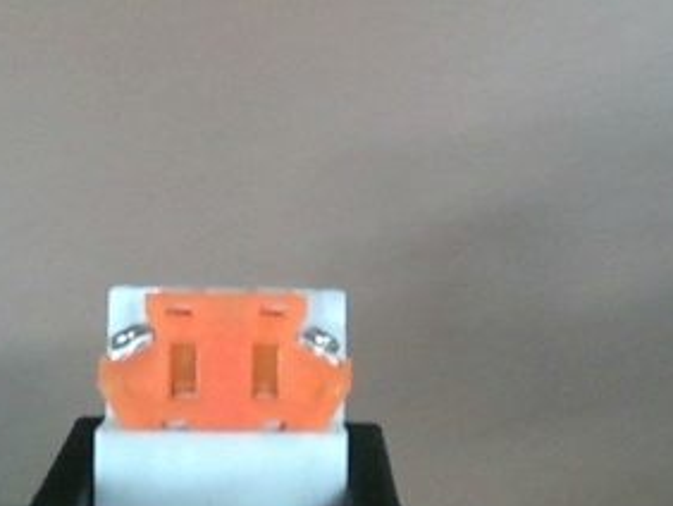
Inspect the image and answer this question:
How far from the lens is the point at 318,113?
27.6 cm

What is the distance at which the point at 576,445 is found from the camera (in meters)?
0.285

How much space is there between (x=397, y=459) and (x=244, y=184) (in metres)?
0.092

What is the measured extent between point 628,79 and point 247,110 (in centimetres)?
11.8

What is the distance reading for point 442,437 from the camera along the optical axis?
0.922 feet

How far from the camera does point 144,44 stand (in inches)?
10.68

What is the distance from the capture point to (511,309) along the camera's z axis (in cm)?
28.3

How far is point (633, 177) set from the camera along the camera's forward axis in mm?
286

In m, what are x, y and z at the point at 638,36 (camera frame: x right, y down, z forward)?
(0.093, -0.067, 0.285)

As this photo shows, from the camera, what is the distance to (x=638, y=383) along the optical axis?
0.939 feet

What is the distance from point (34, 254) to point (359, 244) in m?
0.096

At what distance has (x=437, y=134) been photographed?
11.02 inches

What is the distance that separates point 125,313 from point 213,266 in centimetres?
13.3

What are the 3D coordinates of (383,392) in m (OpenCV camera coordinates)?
(0.013, 0.040, 0.279)

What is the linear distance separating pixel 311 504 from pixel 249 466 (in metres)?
0.010

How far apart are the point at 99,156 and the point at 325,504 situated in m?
0.164

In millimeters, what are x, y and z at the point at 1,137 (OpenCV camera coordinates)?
(-100, -34, 268)

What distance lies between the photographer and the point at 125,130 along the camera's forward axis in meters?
0.271
